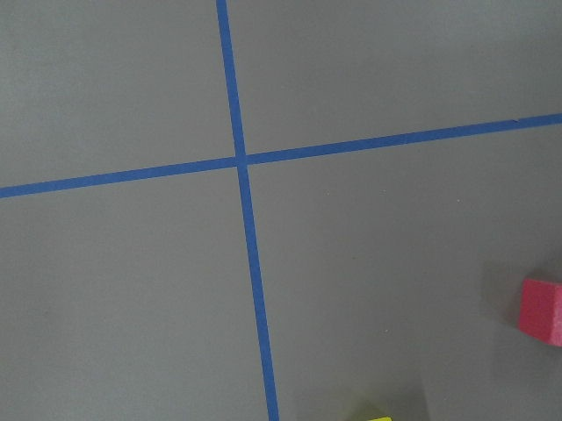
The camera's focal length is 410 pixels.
Along the viewing direction, how far away is the spot at [329, 309]? 392 millimetres
What's the range from the camera to the spot at [323, 194]? 393 millimetres
What is the depth value of the spot at [536, 86]? 389 millimetres
Work out how far the spot at [214, 298] is from the camera's viewpoint. 395 millimetres
does the camera sit more than 200 millimetres from the spot at [491, 271]
Yes or no? yes
